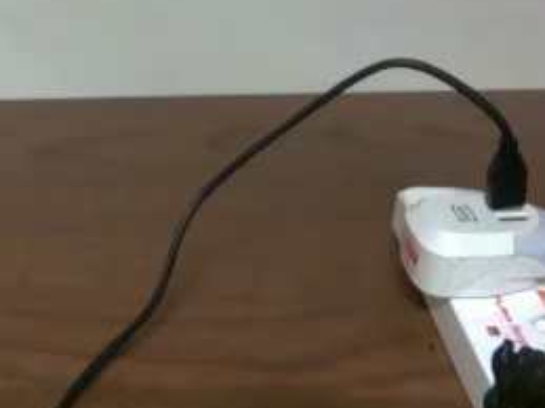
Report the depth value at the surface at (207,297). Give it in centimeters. Approximately 38.1 centimeters.
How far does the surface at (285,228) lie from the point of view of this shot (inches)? Approximately 17.4 inches.
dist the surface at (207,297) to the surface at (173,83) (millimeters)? Approximately 283 millimeters.
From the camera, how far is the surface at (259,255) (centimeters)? Approximately 41.7 centimeters.
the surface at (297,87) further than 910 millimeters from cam No.
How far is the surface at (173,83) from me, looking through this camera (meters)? Approximately 0.608 meters.
